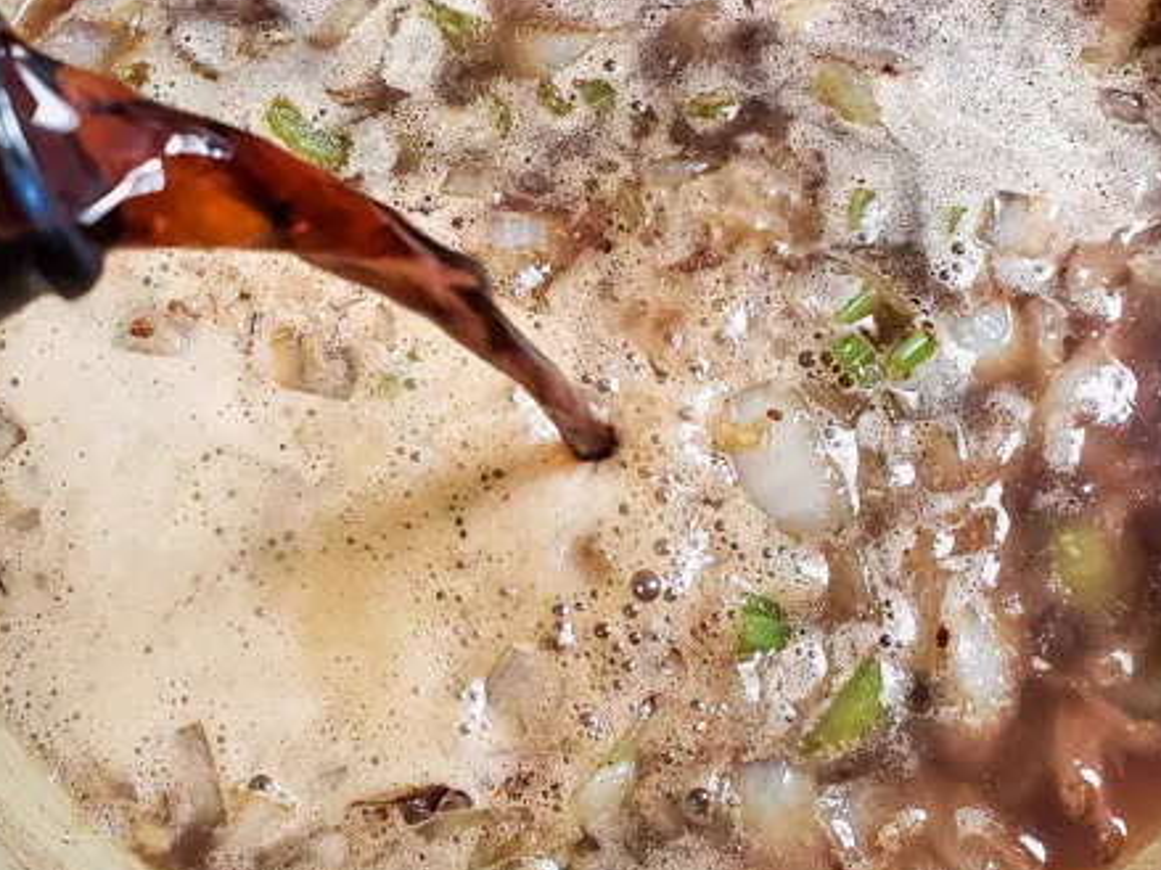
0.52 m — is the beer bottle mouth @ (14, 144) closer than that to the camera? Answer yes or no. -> yes
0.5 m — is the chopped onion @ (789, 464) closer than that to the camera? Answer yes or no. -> yes
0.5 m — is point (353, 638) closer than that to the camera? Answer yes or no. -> yes
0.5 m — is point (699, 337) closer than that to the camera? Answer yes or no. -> yes
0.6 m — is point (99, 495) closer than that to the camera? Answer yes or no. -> yes
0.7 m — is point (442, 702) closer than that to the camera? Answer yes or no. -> yes
